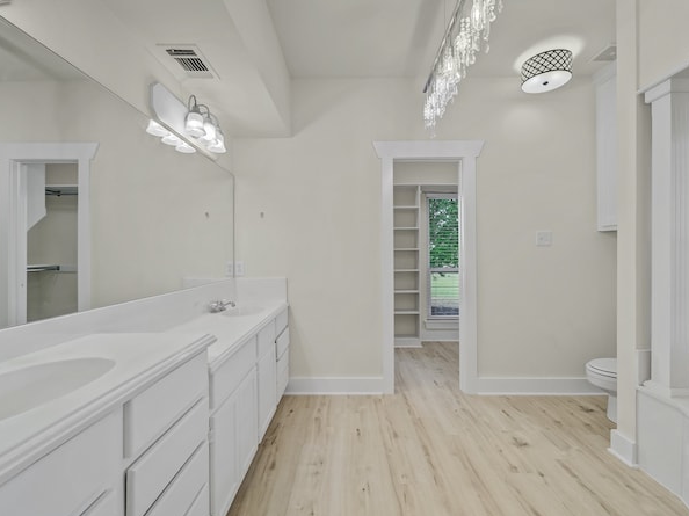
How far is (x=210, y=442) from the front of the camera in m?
1.27

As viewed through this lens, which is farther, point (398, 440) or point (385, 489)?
point (398, 440)

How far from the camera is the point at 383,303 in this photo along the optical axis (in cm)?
284

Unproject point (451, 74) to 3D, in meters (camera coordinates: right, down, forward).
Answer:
(0.61, -1.05, 1.93)

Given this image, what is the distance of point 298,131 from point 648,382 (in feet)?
9.47

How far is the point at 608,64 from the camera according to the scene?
8.73 ft

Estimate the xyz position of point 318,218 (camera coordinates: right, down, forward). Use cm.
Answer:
(-23, -34, 286)

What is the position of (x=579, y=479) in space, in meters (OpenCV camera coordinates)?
(1.23, 1.16, 1.76)

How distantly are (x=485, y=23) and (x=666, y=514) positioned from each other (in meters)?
2.37

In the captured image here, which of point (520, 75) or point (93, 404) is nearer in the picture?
point (93, 404)

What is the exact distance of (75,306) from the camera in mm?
1235

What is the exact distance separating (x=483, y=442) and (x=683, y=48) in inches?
92.8

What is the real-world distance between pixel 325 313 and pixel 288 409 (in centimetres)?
80

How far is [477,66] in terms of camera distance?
2706 millimetres

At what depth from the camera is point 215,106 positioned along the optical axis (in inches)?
90.4

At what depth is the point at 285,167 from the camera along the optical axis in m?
2.87

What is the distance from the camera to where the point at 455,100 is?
286 cm

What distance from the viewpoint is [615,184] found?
2.67 m

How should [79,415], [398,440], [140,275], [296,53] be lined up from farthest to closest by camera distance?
[296,53] > [398,440] > [140,275] > [79,415]

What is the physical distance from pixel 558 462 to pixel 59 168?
9.13 ft

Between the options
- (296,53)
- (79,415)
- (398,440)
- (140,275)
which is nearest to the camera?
(79,415)

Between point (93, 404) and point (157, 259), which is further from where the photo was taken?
point (157, 259)

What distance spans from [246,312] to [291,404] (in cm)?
86
